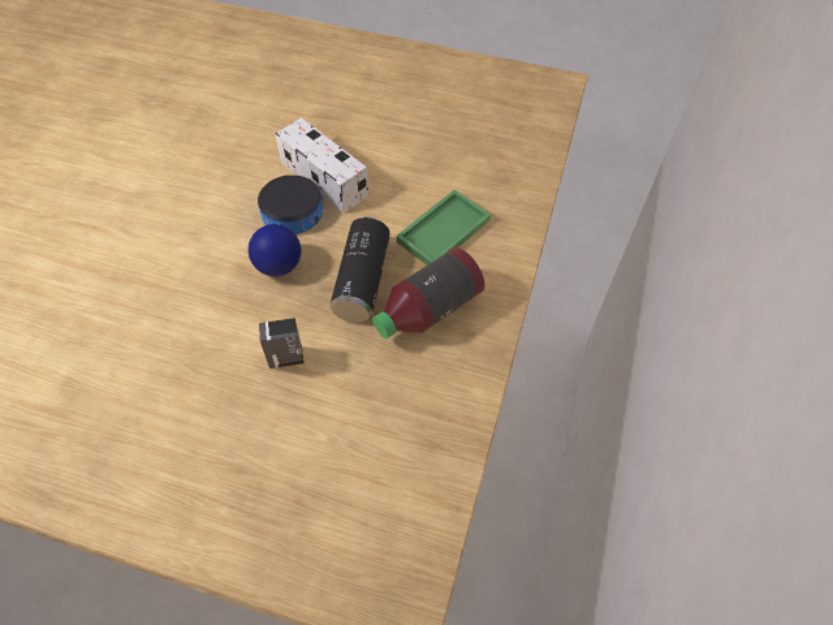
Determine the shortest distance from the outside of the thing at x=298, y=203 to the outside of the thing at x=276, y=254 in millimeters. 18
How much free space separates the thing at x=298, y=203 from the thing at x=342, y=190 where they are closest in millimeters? 7
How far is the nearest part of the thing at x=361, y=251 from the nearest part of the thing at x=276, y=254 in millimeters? 53
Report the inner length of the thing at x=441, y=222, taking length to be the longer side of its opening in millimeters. 106
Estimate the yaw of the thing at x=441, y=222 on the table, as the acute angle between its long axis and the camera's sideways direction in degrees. 47
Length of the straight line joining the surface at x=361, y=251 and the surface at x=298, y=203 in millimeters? 132
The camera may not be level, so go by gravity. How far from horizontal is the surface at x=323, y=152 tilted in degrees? 0
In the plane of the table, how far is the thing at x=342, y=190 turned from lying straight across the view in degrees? 45
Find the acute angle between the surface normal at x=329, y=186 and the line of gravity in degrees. 89
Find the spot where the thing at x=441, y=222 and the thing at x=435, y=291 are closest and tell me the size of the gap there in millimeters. 18
